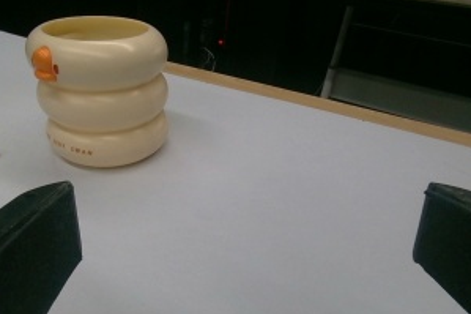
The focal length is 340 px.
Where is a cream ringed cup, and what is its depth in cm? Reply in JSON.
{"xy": [98, 89], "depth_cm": 23.4}
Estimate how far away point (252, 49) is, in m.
1.81
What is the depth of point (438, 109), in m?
1.47
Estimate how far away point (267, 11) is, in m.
1.65
